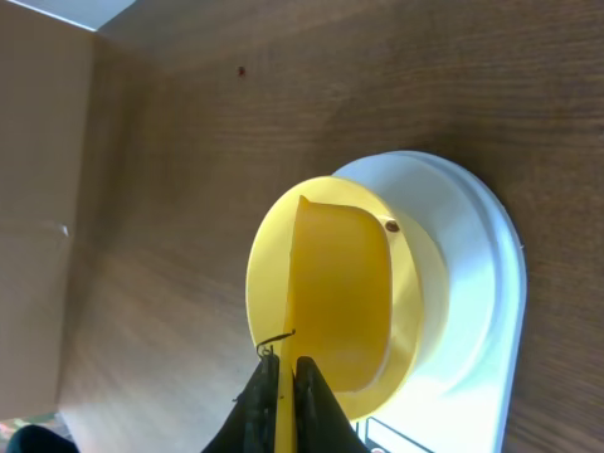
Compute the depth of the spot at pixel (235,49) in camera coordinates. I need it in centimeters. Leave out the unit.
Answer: 43.5
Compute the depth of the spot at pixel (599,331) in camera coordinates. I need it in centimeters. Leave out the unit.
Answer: 19.0
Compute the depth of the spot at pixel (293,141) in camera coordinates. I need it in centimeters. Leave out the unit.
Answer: 35.5
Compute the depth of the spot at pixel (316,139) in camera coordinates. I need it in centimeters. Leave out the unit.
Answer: 33.6
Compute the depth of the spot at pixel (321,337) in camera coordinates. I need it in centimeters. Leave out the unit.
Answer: 11.5
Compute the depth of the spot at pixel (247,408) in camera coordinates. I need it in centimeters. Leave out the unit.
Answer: 6.7
